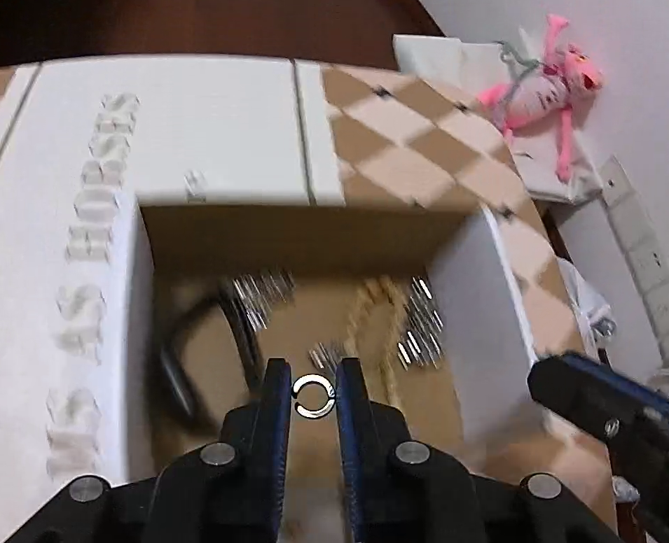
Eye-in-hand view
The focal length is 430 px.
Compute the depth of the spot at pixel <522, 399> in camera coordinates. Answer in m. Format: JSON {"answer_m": 0.186}
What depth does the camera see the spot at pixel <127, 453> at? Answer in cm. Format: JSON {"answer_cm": 12.6}
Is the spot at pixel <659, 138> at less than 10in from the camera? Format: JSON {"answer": false}
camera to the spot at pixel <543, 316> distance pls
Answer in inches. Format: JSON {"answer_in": 11.3}
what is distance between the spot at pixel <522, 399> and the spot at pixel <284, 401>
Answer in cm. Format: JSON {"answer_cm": 13.6}
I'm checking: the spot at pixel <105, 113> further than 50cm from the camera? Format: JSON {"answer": false}
